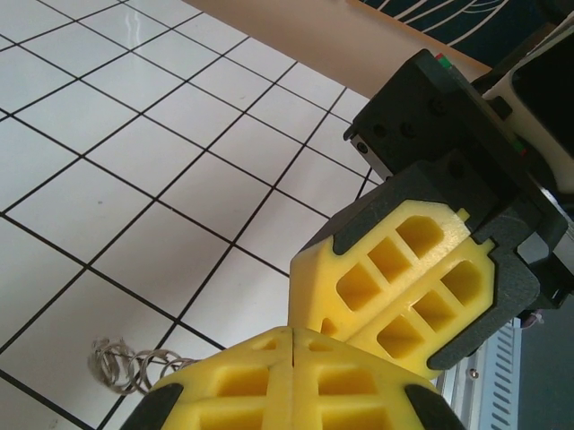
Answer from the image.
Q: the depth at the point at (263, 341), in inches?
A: Roughly 3.2 inches.
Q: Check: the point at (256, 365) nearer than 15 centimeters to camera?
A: yes
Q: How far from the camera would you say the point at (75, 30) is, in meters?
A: It's about 0.524 meters away.
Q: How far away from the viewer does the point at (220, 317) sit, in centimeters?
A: Its depth is about 33.6 centimeters.
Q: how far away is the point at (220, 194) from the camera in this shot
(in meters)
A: It's 0.419 meters away.
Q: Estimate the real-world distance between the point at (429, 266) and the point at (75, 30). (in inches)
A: Estimated: 24.6 inches.
